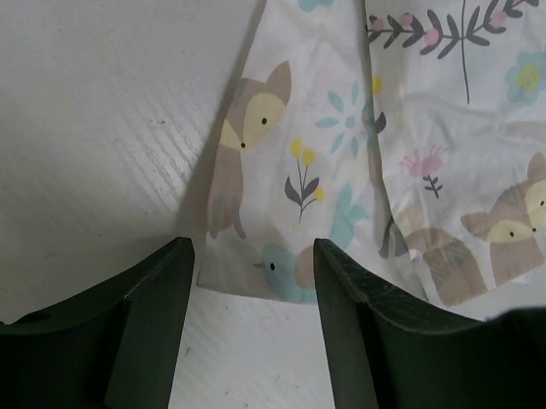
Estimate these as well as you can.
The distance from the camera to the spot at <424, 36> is 17.1 cm.
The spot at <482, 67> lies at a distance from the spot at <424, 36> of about 3.6 cm.
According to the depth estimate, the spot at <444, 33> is 17.3 cm from the camera.
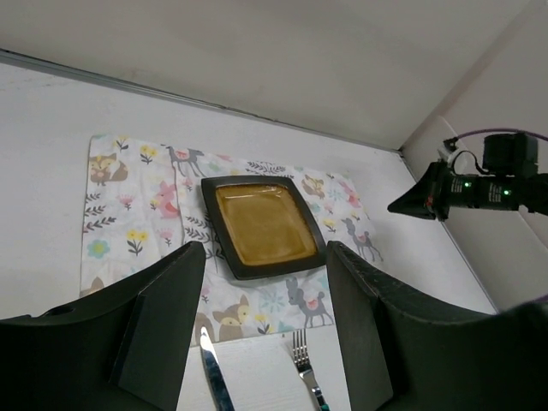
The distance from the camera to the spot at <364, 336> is 8.6 cm.
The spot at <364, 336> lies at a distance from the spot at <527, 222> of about 87.1 cm.
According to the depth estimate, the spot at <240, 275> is 47.6 cm from the camera.
